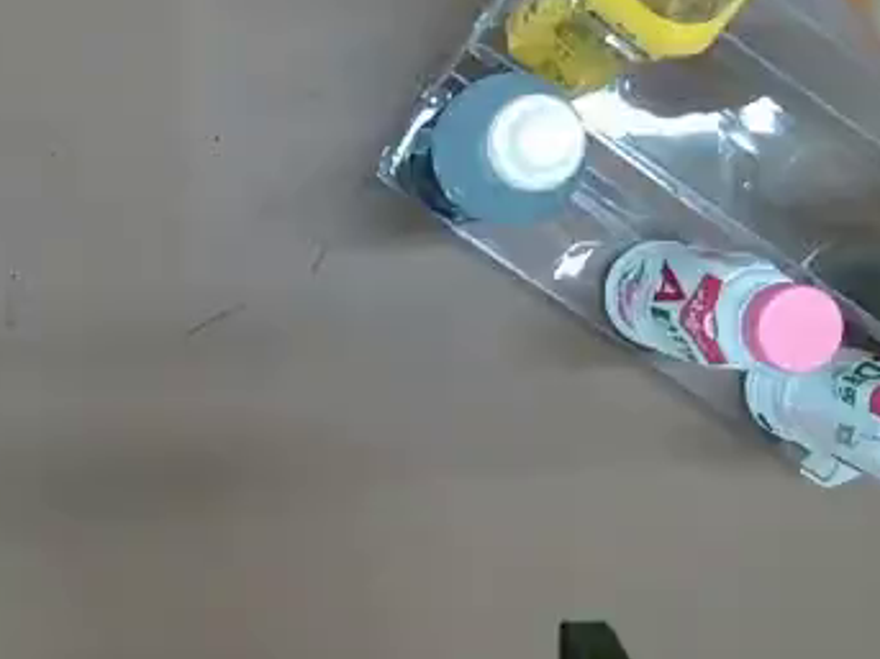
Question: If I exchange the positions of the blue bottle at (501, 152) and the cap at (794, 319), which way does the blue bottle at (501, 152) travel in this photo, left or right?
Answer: Right.

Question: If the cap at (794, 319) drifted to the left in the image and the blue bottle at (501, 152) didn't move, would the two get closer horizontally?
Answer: Yes.

